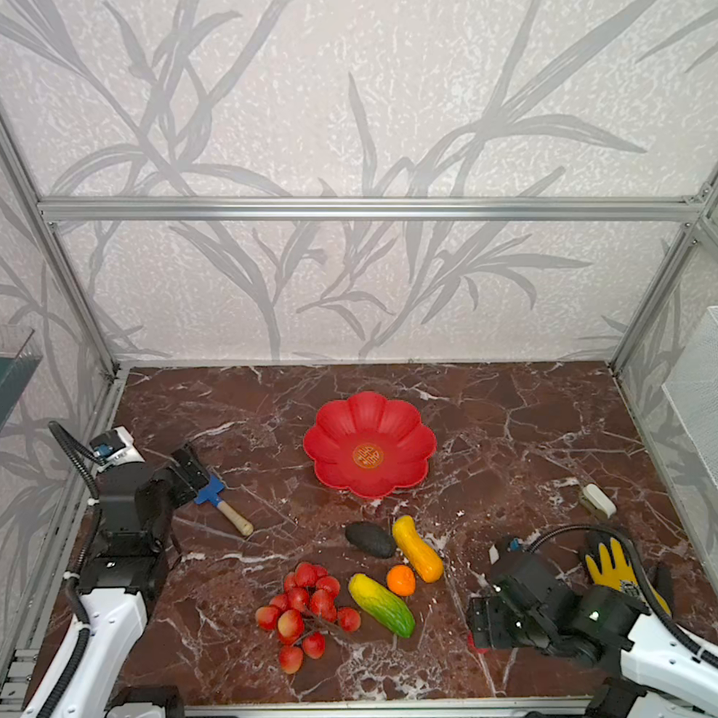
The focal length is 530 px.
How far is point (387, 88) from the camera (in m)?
0.83
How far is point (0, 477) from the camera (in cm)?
89.9
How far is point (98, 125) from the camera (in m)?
0.87
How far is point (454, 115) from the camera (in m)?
0.87
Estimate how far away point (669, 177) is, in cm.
94.4
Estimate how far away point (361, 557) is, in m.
0.94
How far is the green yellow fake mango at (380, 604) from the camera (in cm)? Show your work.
True size ≈ 12.8 cm
Endpoints: (348, 578), (413, 629)
Size in the image = √((413 - 348)² + (629 - 578)²) = 83 px
Depth = focal length · true size / size in the image = 530 · 12.8 / 83 = 81.7 cm
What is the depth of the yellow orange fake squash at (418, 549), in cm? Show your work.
True size ≈ 12.4 cm
Endpoints: (397, 518), (439, 580)
Size in the image = √((439 - 397)² + (580 - 518)²) = 75 px
Depth = focal length · true size / size in the image = 530 · 12.4 / 75 = 87.6 cm
